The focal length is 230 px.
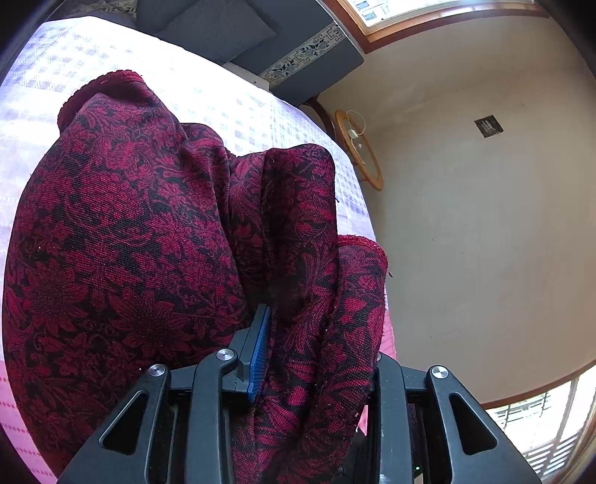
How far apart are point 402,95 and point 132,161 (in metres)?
1.848

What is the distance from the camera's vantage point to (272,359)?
0.089 m

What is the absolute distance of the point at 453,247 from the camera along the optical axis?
48.67 inches

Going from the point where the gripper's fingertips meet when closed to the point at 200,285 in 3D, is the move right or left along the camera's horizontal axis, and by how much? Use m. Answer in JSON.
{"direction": "left", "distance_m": 0.044}

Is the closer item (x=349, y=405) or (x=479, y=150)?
(x=349, y=405)

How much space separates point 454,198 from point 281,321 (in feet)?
5.209

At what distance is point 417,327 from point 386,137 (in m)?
1.421

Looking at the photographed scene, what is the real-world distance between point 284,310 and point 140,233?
0.227 feet

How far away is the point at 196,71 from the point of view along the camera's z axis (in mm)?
242

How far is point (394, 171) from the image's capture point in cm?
153.3

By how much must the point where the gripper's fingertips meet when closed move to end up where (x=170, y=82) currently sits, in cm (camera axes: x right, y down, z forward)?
(-16.8, -25.7, 7.2)

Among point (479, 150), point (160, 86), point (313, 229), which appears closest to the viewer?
point (313, 229)

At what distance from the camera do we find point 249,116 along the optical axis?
31.6cm

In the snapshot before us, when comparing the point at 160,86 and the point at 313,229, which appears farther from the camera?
the point at 160,86

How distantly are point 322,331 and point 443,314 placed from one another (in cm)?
149.1

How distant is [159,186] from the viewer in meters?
0.089

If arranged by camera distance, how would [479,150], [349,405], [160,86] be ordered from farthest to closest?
[479,150], [160,86], [349,405]

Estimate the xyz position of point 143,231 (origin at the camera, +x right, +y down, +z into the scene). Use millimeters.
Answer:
(-63, -8, 78)

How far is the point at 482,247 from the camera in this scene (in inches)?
43.50

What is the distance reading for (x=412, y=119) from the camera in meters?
1.425

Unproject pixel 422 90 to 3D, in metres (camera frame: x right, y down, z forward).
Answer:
(0.916, -1.206, 1.224)

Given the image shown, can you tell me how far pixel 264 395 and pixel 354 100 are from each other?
1.719 m

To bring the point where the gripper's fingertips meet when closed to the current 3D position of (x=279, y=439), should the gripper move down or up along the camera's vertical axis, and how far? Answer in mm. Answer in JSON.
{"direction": "down", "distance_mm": 38}

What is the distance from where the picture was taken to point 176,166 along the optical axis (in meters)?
0.104

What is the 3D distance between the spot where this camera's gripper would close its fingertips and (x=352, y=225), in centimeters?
40.8

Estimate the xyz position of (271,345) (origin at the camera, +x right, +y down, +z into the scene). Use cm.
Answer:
(-1.2, 4.0, 9.3)

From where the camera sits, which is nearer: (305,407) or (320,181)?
(305,407)
